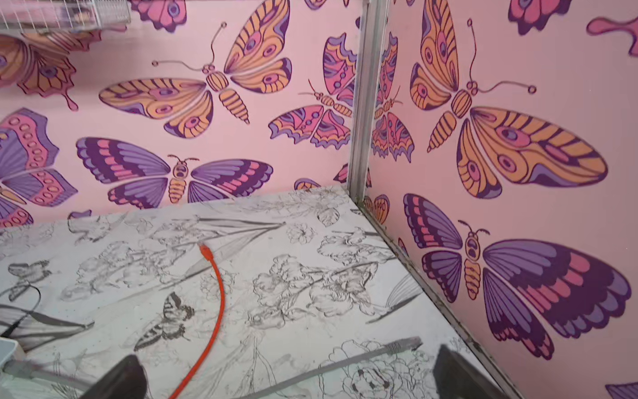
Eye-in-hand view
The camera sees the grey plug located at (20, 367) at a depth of 311 mm.
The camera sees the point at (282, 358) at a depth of 359 mm.
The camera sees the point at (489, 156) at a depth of 393 mm.
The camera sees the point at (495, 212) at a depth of 395 mm.
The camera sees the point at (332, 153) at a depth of 707 mm.
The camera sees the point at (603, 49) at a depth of 274 mm.
